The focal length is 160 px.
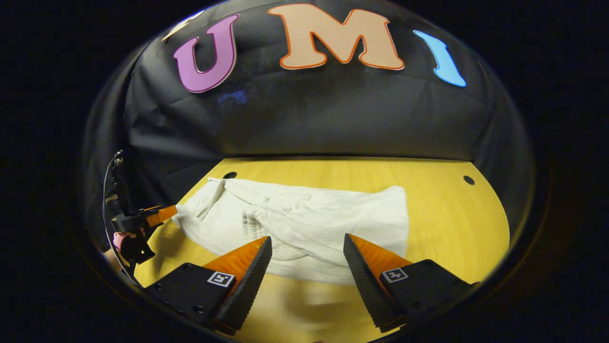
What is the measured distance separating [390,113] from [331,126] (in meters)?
0.172

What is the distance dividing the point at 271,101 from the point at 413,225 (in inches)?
18.90

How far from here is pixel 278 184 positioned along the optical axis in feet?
1.356

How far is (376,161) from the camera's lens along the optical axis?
1.529 ft

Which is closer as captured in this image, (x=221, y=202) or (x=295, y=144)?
(x=221, y=202)

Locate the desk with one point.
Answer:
(442, 209)

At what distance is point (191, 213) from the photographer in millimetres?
339

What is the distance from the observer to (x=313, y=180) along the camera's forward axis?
41.7cm

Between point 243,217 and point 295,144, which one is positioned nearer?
point 243,217

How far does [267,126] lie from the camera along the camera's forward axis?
41.5 cm

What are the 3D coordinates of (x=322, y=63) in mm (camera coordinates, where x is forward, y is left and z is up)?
(266, -42, 303)

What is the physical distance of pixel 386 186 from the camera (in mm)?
368

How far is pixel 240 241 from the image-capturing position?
0.859ft

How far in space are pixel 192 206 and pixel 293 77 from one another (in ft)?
1.627

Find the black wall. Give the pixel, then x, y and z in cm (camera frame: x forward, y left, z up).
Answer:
(305, 118), at (38.4, 0.0, 17.2)

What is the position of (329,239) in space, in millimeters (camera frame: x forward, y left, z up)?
(250, -44, -130)

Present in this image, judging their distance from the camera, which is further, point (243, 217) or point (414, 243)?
point (243, 217)

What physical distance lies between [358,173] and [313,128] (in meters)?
0.194

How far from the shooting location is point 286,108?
365 millimetres
